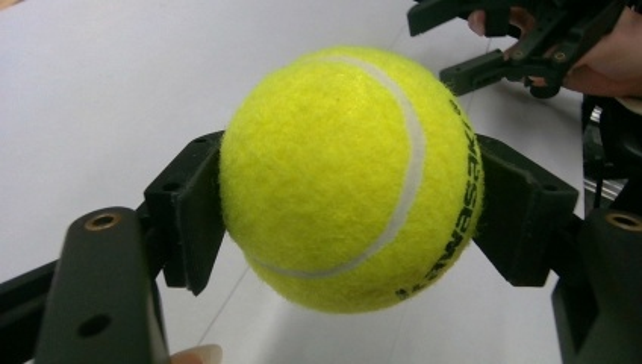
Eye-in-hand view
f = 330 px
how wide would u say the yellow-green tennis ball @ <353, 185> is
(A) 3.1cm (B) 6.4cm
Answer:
B
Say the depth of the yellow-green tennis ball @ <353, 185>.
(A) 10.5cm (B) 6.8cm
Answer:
B
